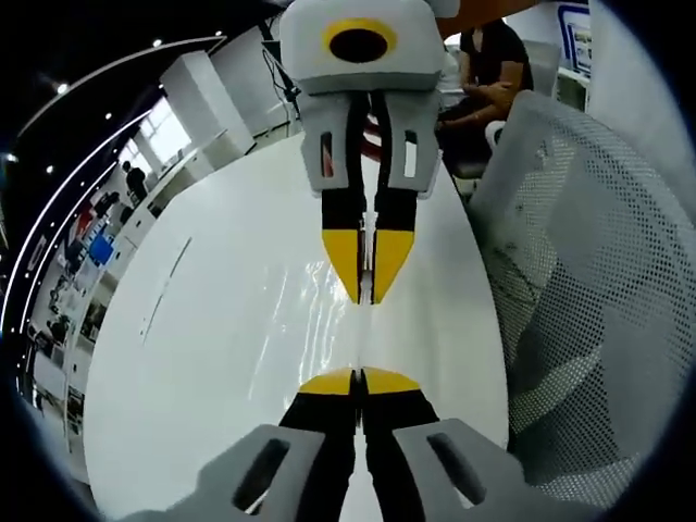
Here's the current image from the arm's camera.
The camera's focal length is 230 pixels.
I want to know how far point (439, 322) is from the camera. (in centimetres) It's roughly 19.2 centimetres from the lens.
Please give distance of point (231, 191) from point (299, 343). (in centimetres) Roughly 53.1 centimetres.
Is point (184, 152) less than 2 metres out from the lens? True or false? False.
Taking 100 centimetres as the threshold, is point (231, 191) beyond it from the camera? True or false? False.
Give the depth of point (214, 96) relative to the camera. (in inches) Around 118.4 inches.
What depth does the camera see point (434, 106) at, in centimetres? Approximately 10.3 centimetres.
